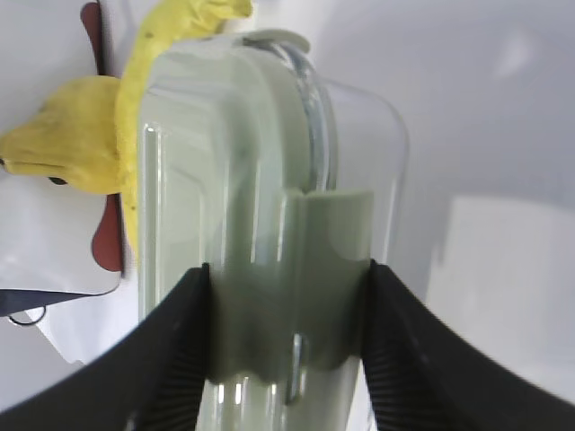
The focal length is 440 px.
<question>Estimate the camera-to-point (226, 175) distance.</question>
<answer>Approx. 0.100 meters</answer>
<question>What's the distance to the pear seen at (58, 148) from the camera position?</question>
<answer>Approx. 0.253 meters</answer>
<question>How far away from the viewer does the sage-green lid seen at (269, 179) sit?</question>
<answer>Approx. 0.094 meters</answer>
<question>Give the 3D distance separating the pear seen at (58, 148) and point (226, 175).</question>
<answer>Approx. 0.195 meters</answer>
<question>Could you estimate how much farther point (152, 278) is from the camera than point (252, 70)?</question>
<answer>Approx. 0.056 meters</answer>
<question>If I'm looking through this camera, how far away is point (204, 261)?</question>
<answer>Approx. 0.118 meters</answer>
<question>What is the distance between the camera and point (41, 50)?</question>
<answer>Approx. 0.302 meters</answer>
